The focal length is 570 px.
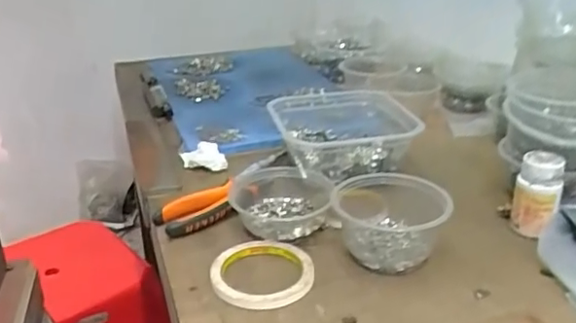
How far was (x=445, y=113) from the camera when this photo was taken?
935mm

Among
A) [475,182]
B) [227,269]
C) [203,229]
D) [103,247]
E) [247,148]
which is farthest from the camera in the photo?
[103,247]

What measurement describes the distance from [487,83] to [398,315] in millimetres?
525

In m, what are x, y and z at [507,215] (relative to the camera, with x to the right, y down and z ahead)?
(0.241, 0.059, 0.626)

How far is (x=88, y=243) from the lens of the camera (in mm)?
1040

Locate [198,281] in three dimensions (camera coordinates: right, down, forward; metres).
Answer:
(-0.084, 0.114, 0.538)

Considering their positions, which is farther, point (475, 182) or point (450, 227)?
point (475, 182)

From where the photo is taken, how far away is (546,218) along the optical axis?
57.8 centimetres

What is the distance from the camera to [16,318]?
56.7cm

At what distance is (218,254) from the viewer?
0.58 metres

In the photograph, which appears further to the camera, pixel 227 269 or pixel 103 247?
pixel 103 247

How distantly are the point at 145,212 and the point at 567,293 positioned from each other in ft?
1.53

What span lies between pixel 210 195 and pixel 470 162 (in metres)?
0.36

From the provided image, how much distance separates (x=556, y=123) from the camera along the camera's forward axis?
0.60 m

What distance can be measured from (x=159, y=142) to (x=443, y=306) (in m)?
0.53

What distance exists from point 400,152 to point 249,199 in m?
0.19

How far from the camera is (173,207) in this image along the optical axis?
0.64 meters

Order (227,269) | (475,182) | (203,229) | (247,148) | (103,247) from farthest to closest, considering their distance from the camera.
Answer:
1. (103,247)
2. (247,148)
3. (475,182)
4. (203,229)
5. (227,269)

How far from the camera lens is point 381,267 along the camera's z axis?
54.8 centimetres

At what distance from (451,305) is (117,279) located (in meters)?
0.63

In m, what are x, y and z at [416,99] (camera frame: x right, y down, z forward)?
(0.202, -0.097, 0.893)

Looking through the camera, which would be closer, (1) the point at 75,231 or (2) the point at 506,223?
(2) the point at 506,223

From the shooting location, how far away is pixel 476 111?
0.92 meters
